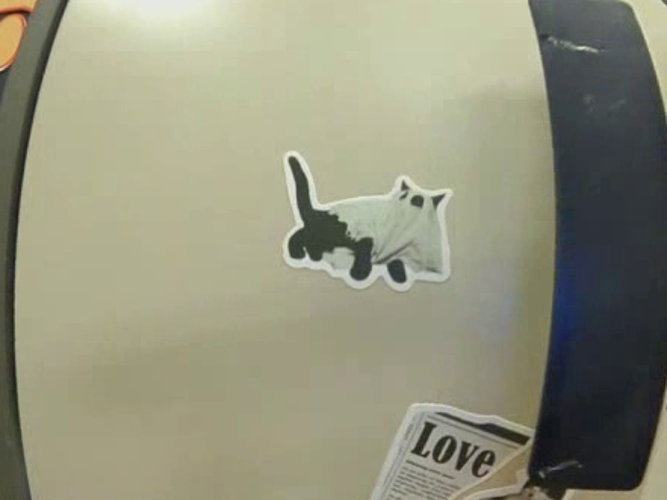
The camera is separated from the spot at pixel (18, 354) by 18.0 cm.
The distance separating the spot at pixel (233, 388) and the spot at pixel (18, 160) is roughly 15.8 cm.
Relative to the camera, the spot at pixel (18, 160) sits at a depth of 19.0 cm.
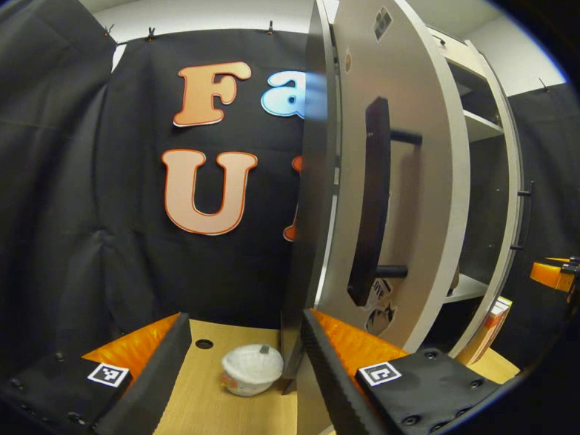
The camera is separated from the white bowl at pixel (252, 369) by 46.9 cm.
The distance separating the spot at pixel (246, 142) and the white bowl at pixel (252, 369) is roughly 77.5 cm.
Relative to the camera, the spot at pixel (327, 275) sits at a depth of 40.0 cm.
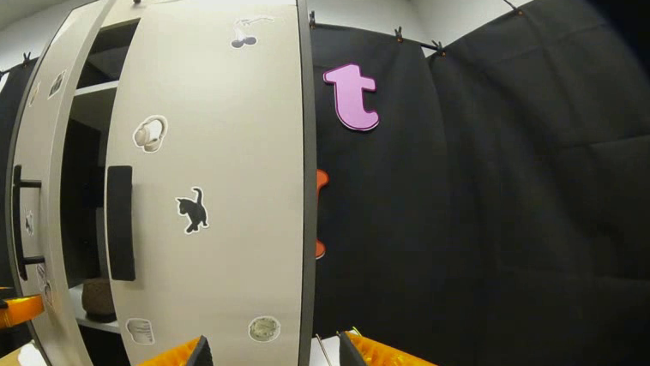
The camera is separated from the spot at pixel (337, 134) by 90.0 cm.
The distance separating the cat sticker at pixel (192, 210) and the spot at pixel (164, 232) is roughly 4.6 cm.
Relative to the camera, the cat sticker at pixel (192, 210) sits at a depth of 28.7 cm.
